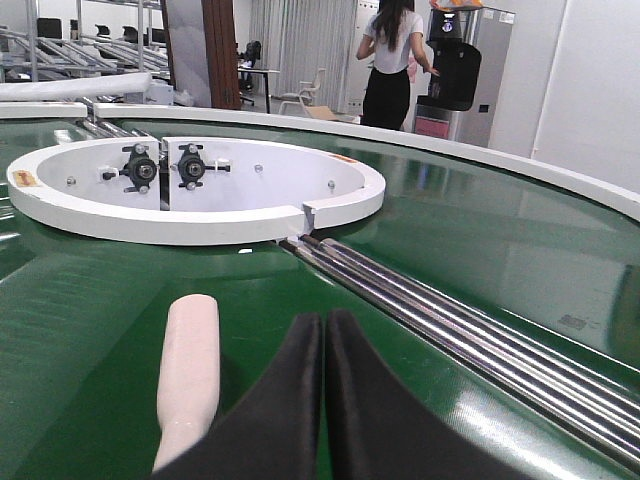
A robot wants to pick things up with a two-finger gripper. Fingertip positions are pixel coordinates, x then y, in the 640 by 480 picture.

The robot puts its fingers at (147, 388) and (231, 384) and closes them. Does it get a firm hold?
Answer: Yes

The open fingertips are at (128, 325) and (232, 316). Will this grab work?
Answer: No

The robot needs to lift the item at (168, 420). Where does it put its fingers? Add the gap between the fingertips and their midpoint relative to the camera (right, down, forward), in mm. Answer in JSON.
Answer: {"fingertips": [[141, 400], [235, 394]], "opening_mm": 60, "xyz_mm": [-86, 116, 330]}

